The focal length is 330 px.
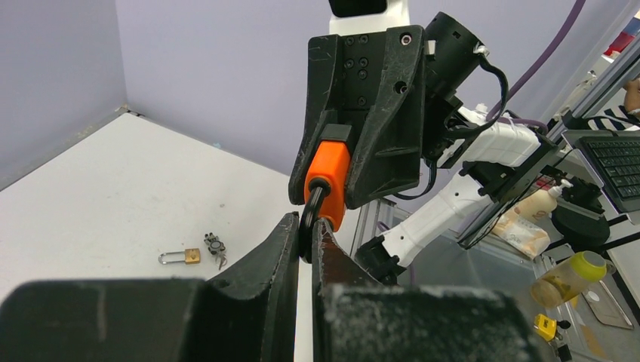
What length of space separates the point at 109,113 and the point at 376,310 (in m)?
1.073

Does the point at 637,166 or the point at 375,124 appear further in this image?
the point at 637,166

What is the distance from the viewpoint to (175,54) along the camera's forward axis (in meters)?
0.824

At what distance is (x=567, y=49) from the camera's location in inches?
25.37

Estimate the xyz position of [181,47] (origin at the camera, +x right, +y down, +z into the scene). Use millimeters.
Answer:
(-341, -342, 809)

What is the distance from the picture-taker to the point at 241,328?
4.9 cm

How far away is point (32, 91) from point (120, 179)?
237 millimetres

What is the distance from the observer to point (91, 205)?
0.667 metres

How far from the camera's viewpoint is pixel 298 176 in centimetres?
18.0

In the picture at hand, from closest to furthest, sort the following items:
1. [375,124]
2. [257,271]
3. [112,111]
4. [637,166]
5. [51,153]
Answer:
1. [257,271]
2. [375,124]
3. [637,166]
4. [51,153]
5. [112,111]

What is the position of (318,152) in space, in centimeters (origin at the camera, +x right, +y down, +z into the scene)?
(0.0, -1.7, 16.9)

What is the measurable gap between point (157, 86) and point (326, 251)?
0.964m

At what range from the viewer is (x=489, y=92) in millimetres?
724

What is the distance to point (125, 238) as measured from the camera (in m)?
0.635

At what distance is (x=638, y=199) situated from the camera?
562 millimetres

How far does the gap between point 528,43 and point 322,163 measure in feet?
2.307

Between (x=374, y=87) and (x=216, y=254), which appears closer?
(x=374, y=87)
